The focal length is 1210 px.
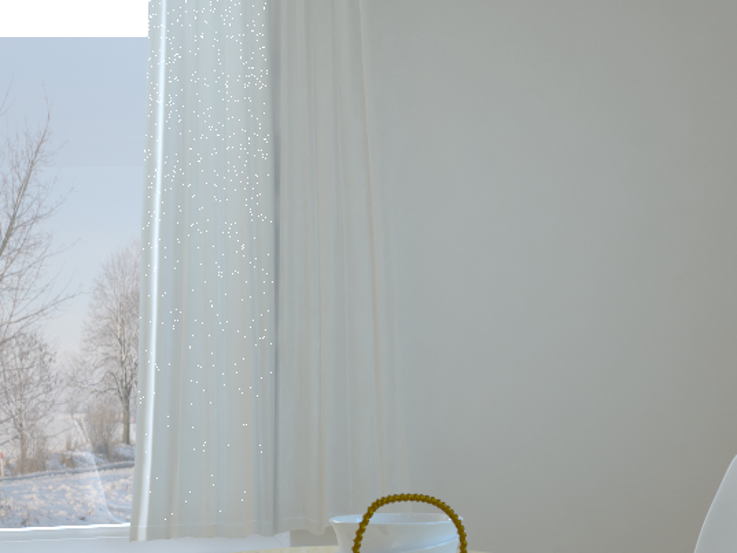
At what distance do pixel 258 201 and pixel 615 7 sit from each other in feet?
4.23

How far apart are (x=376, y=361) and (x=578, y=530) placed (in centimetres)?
77

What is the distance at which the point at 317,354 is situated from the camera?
3.55m

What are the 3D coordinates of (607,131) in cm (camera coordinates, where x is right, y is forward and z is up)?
(74, 374, 45)

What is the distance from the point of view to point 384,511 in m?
3.52

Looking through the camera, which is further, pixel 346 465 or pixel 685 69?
pixel 685 69

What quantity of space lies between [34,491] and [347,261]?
1123 mm

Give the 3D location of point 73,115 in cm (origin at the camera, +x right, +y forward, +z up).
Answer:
(-91, 373, 49)

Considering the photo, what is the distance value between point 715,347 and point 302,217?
51.6 inches

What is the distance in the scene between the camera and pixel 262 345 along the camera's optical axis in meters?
3.51

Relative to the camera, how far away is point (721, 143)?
3757mm

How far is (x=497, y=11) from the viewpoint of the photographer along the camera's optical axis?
148 inches

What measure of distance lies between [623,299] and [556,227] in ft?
0.98

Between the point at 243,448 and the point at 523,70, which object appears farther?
the point at 523,70

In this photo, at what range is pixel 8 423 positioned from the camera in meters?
3.65

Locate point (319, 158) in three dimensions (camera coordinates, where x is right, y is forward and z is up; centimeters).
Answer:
(-15, 360, 35)

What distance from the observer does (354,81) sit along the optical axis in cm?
364

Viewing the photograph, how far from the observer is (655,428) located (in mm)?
3670

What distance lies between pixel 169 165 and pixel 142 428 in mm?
759

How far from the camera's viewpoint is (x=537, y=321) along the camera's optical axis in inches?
145
